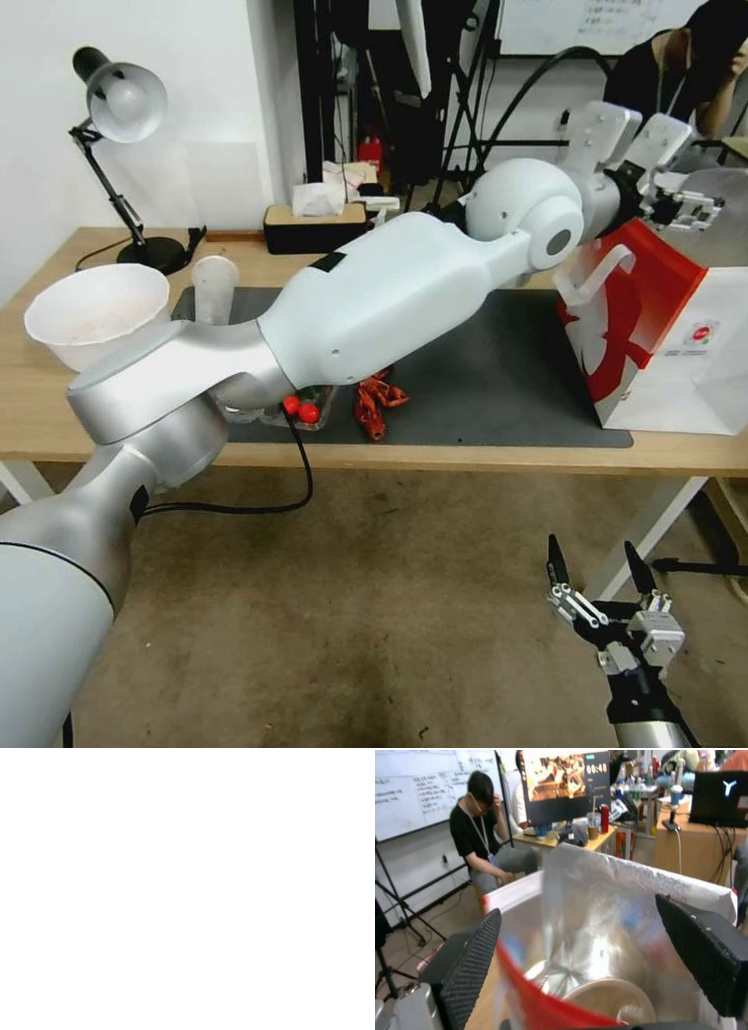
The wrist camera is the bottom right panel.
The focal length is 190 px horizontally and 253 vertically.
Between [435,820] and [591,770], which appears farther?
[435,820]

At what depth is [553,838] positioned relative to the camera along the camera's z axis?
1374 mm

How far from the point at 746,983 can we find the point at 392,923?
2.72 meters

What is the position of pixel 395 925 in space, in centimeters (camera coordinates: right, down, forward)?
(-180.6, 27.4, 204.3)

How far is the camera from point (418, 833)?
2.07 m

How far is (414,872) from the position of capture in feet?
6.92

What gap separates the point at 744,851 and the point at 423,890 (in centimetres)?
292.8

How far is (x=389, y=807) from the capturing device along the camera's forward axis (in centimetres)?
170.3

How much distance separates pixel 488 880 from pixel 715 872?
5.370 feet

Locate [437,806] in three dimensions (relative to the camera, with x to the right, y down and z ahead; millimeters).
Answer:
(-1326, -691, 2020)

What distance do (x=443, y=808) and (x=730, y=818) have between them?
2523 mm

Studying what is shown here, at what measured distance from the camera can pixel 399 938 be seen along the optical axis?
198.6 centimetres

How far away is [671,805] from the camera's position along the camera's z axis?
4.916 ft

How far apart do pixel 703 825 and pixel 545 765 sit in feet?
3.37

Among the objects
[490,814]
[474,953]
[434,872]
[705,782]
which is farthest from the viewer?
[434,872]

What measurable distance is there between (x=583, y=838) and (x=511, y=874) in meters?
0.82

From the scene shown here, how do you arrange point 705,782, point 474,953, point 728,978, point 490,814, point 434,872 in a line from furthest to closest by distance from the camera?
point 434,872 → point 490,814 → point 705,782 → point 474,953 → point 728,978

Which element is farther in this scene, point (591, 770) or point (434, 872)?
point (434, 872)

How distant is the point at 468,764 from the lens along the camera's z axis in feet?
7.20

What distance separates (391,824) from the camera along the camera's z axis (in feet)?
5.70

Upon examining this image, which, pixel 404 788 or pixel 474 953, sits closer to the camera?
pixel 474 953

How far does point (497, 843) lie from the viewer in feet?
5.89

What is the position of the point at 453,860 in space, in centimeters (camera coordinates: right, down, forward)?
(-140.3, -30.0, 243.8)
